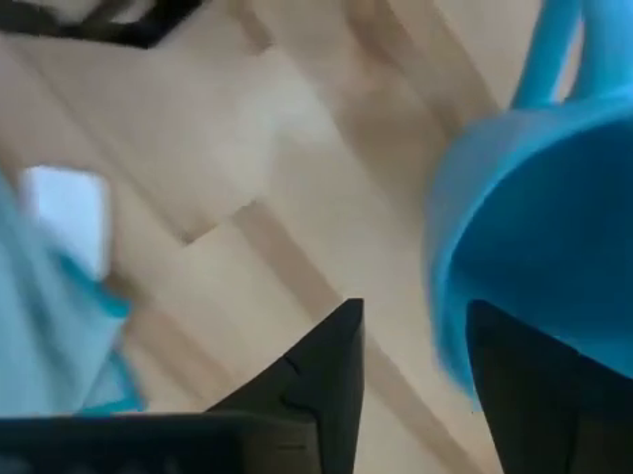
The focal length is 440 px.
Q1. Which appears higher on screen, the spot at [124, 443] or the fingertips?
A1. The fingertips

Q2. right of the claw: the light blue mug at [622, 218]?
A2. Yes

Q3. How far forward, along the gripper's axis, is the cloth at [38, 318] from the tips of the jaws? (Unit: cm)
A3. 7.1 centimetres

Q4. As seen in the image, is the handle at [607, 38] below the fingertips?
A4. No

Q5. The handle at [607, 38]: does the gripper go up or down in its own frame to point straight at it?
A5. Up

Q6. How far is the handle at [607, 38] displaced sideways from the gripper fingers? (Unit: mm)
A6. Right: 40 millimetres

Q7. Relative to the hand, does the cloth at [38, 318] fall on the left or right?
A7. Left

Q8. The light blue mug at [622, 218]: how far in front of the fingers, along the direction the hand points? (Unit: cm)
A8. 5.7 centimetres

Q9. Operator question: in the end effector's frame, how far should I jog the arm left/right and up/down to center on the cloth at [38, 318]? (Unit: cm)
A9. Left: 16.2 centimetres, then down: 4.3 centimetres

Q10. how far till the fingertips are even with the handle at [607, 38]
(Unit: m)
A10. 0.013 metres

